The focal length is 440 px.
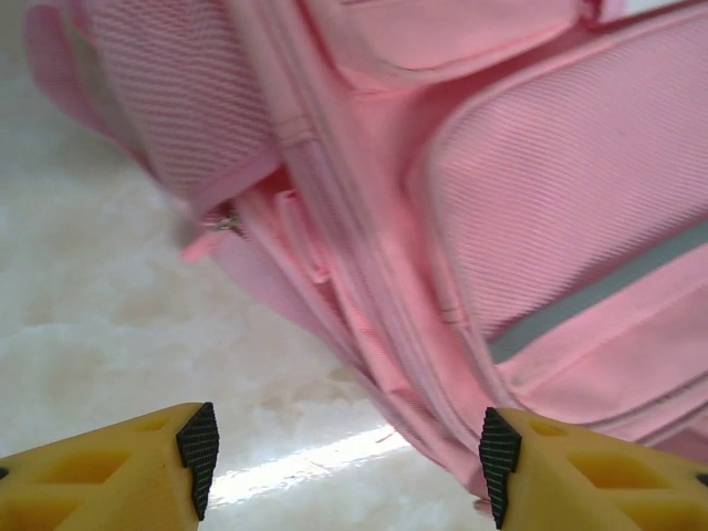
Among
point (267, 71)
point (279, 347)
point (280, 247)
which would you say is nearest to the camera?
point (267, 71)

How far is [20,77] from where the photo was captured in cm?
17.8

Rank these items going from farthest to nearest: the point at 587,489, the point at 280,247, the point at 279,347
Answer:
1. the point at 279,347
2. the point at 280,247
3. the point at 587,489

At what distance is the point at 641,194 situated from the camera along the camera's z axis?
179mm

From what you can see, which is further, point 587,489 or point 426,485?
point 426,485

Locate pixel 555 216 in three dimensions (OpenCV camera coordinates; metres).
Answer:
(0.080, -0.020, 0.167)

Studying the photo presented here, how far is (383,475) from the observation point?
23.1cm

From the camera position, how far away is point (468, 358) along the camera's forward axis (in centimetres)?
16.2

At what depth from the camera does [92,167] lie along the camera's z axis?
0.187 m

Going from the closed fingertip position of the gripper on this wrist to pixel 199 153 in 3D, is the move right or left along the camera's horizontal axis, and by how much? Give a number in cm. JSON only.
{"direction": "left", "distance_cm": 5.1}

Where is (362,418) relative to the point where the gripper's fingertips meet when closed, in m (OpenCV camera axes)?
(0.007, 0.043, 0.131)

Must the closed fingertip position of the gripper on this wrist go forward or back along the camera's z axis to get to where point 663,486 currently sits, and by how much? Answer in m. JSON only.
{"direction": "back", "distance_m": 0.032}

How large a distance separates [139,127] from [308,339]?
119mm

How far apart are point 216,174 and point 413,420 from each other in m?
0.122

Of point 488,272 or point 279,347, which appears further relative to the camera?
point 279,347

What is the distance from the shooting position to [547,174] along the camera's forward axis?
16.3cm

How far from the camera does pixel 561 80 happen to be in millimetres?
162

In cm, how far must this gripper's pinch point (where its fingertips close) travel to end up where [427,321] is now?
7.5

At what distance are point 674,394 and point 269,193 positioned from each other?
18.7 cm

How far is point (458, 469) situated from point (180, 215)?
0.163m

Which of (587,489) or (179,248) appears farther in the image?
(179,248)

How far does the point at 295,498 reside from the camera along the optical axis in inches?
8.70

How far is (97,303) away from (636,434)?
243 millimetres

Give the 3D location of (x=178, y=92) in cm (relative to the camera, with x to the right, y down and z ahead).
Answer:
(-5.5, -5.8, 14.2)

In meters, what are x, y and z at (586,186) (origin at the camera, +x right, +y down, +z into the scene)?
(0.094, -0.032, 0.169)

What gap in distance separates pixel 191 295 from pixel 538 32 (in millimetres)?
178

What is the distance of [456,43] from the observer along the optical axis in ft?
0.475
